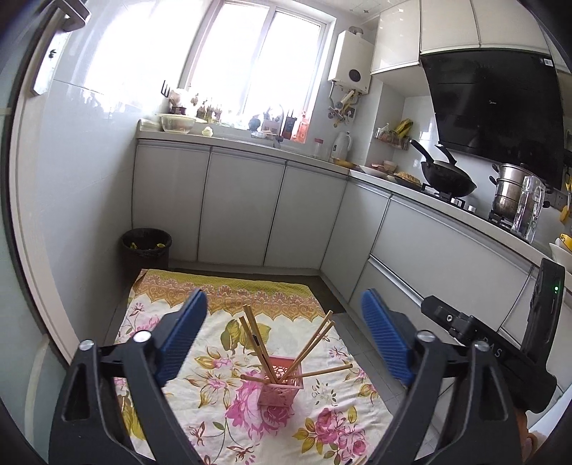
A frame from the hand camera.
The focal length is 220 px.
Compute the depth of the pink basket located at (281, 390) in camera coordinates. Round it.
0.33 m
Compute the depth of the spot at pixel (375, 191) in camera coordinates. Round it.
1.05 m
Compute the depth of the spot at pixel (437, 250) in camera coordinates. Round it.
0.69 m
